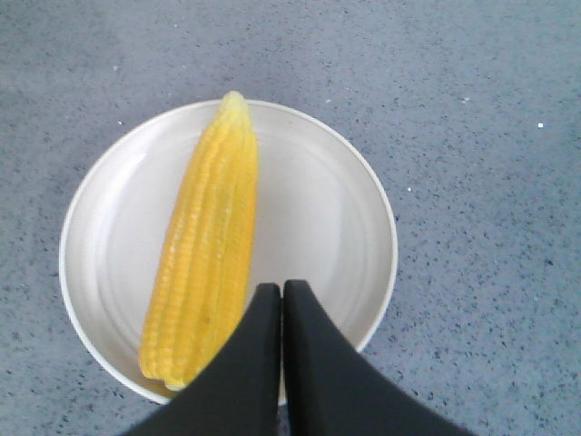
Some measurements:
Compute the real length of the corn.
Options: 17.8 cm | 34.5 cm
17.8 cm

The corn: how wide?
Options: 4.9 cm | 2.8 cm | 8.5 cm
4.9 cm

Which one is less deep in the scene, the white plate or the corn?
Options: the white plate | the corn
the corn

